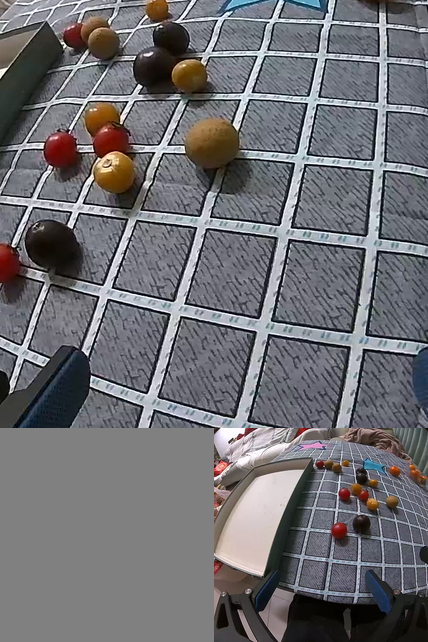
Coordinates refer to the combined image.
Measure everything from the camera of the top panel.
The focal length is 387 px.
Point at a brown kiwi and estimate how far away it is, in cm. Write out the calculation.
Location: (211, 142)
Opposite edges: (184, 143), (239, 143)
Span in the image = 239 − 184 = 55 px
Real span ≈ 2.7 cm
Distance from the camera = focal length × real span ÷ span in the image = 387 × 2.7 ÷ 55 = 19.0 cm
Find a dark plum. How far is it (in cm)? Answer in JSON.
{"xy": [51, 242], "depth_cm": 17.7}
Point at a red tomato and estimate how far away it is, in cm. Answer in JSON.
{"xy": [1, 262], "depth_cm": 18.1}
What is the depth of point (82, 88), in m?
0.255
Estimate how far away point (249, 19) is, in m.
0.257
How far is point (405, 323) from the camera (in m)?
0.147
